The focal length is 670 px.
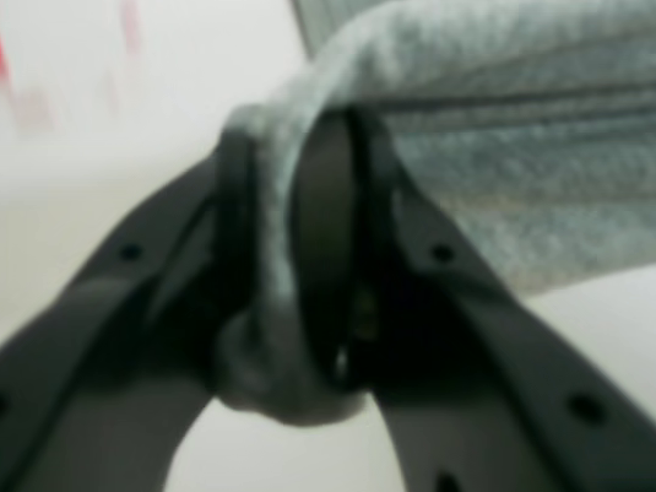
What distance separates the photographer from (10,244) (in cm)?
30.7

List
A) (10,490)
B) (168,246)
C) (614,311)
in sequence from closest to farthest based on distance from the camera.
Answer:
(10,490) → (168,246) → (614,311)

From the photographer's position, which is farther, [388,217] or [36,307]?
[36,307]

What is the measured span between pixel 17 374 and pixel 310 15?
24.9cm

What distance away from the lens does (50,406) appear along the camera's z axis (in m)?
0.06

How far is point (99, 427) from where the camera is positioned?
71mm

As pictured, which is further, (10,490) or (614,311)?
(614,311)

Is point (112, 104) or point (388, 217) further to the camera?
point (112, 104)

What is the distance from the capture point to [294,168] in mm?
100

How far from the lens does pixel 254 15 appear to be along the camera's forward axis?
0.29 m

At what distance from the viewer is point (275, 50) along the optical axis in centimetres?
28.8

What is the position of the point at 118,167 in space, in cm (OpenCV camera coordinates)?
(-9.6, -3.6, 29.9)

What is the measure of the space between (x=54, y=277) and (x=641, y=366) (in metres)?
0.24

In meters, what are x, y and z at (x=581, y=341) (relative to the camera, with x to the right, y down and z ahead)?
(0.092, 0.034, 0.251)

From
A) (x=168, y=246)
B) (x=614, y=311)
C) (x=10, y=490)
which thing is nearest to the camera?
(x=10, y=490)

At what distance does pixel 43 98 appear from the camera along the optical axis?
312 millimetres

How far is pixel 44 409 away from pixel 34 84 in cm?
29.3

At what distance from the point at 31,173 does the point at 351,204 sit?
255 millimetres

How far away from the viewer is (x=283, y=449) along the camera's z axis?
274 mm

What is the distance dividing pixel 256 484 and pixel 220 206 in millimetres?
206

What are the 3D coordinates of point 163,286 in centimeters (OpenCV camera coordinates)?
(-2.1, 0.5, 8.3)

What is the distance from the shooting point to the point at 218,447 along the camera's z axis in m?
0.28
